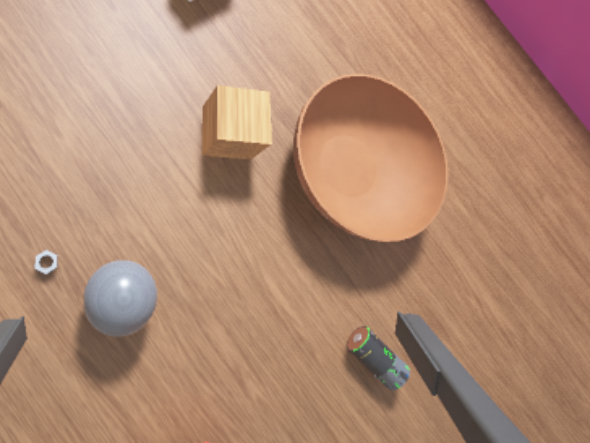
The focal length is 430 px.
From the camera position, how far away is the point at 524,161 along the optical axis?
2.316ft

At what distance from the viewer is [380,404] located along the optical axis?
0.535 m

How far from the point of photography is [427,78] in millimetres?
649

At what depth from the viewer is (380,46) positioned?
0.620 m

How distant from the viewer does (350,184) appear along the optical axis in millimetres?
557

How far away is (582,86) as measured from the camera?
74.3 cm

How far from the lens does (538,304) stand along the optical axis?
2.189ft

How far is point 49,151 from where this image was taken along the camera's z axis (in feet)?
1.311

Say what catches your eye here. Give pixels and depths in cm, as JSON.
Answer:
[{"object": "block", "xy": [235, 122], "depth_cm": 43.5}, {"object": "battery", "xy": [378, 357], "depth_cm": 50.4}, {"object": "nut", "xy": [46, 253], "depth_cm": 38.1}, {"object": "ball", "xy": [120, 297], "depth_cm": 35.7}]
